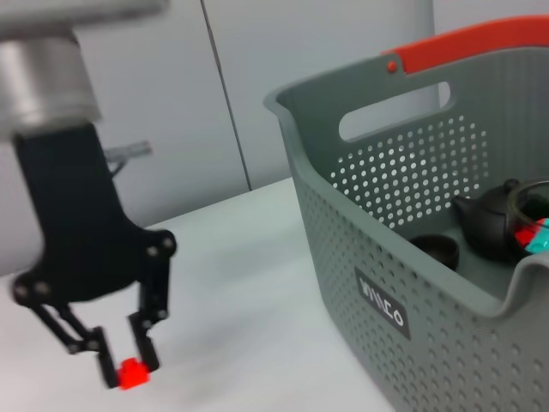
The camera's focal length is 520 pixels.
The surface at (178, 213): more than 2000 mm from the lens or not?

No.

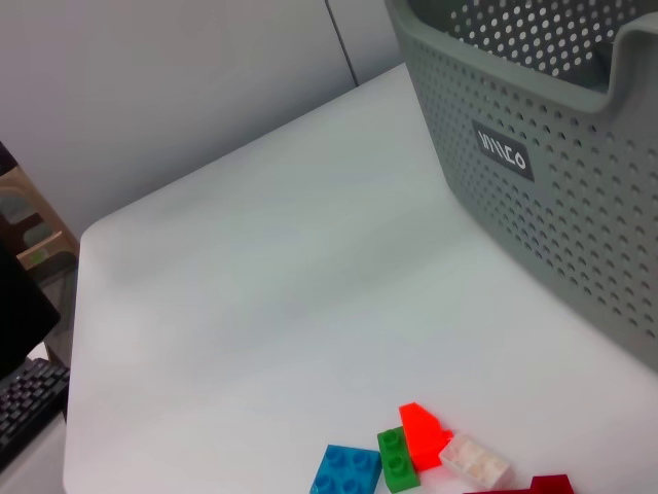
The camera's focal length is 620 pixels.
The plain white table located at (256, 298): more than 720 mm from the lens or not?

No.

